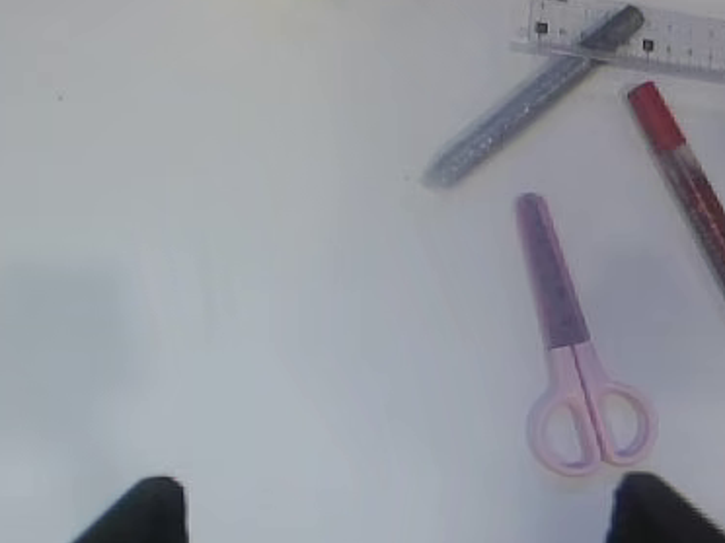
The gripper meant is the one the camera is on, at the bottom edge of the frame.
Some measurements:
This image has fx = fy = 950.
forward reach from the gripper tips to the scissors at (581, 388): 26.2 cm
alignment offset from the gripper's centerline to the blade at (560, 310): right: 7.2 cm and down: 8.2 cm
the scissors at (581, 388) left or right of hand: right
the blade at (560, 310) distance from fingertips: 29.8 cm
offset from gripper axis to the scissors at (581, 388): right: 8.1 cm and down: 11.2 cm
